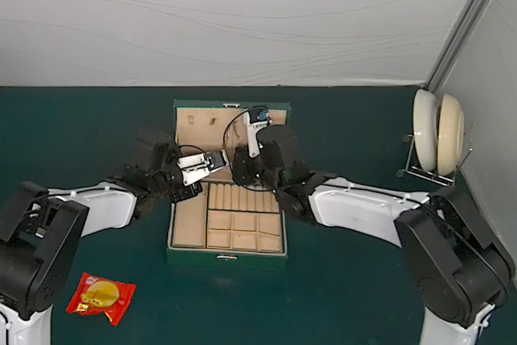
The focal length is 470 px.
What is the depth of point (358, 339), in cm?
83.8
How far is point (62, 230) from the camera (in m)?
0.530
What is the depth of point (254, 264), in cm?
90.3
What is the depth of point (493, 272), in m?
0.515
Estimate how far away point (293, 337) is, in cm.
83.6
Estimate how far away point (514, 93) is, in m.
0.981
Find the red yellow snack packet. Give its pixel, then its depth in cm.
(93, 295), 86.9 cm
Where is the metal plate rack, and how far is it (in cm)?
(412, 168), 104.0 cm
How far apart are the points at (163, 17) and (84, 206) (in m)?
0.655
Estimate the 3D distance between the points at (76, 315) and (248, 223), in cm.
36.4
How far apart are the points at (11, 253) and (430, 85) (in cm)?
113.8
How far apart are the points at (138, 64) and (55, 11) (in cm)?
23.7
